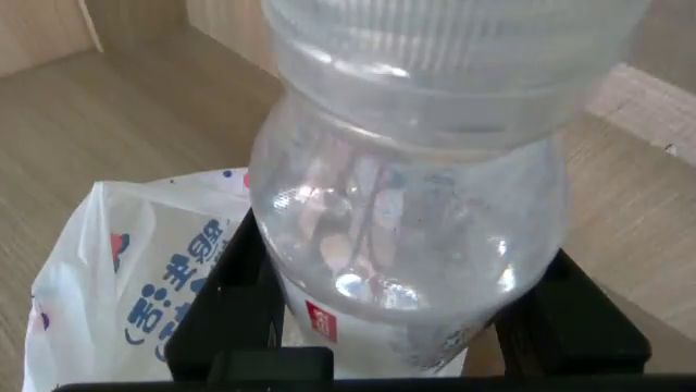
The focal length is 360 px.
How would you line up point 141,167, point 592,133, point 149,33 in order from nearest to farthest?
point 592,133
point 141,167
point 149,33

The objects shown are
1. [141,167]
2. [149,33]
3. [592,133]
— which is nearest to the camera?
[592,133]

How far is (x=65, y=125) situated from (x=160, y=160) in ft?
0.407

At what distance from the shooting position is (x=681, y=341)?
0.367 m

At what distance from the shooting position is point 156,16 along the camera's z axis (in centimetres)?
54.2

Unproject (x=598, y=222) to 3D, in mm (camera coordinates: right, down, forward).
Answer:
(258, 28, 360)

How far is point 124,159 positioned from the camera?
1.324 ft

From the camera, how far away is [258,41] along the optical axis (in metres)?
0.537

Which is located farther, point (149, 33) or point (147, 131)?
point (149, 33)

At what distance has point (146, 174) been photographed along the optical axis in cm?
39.6

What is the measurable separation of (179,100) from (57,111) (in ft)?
0.459

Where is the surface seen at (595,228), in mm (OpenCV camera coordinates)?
(259, 34, 365)

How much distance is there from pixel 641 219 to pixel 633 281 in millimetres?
83

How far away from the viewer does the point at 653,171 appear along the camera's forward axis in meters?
0.304

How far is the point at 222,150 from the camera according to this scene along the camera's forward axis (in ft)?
1.455

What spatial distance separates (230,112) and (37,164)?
221 mm

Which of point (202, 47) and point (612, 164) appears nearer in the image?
point (612, 164)

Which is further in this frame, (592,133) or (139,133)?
(139,133)

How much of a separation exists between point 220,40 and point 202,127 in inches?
8.55

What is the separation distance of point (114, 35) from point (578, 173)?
0.622 m

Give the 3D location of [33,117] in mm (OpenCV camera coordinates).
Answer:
(-372, -93, 416)

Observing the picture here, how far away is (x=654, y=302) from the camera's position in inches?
14.64

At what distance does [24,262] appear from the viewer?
312 mm
